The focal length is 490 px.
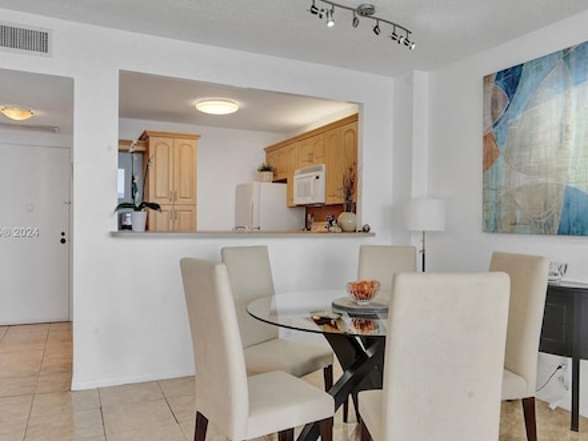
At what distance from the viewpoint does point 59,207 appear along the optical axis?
18.4 feet

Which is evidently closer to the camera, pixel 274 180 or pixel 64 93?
pixel 64 93

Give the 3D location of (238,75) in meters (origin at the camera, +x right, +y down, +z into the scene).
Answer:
(-0.43, -1.11, 3.82)

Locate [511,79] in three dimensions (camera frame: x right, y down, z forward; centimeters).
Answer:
(153, -99, 350)

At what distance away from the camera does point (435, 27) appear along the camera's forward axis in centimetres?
333

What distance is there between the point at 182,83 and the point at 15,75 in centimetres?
129

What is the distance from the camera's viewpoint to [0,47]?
314 centimetres

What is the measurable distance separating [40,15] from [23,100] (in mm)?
1086

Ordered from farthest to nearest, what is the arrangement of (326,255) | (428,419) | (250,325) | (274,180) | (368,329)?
(274,180)
(326,255)
(250,325)
(368,329)
(428,419)

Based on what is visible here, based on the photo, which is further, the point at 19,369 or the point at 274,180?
the point at 274,180

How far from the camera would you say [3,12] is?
3.14 meters

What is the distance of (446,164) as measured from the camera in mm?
4098

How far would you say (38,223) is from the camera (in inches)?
217

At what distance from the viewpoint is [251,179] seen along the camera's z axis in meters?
6.87

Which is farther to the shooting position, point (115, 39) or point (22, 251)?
point (22, 251)

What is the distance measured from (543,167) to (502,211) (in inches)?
17.0

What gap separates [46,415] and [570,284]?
3.17m

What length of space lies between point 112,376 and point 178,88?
103 inches

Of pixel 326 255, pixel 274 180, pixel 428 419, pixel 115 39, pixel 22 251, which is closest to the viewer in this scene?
pixel 428 419

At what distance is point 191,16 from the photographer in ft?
10.5

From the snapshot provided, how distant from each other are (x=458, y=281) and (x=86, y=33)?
9.88 feet

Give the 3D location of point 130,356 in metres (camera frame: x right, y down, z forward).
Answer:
(-1.17, 0.98, 3.50)

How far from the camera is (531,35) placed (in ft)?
11.1
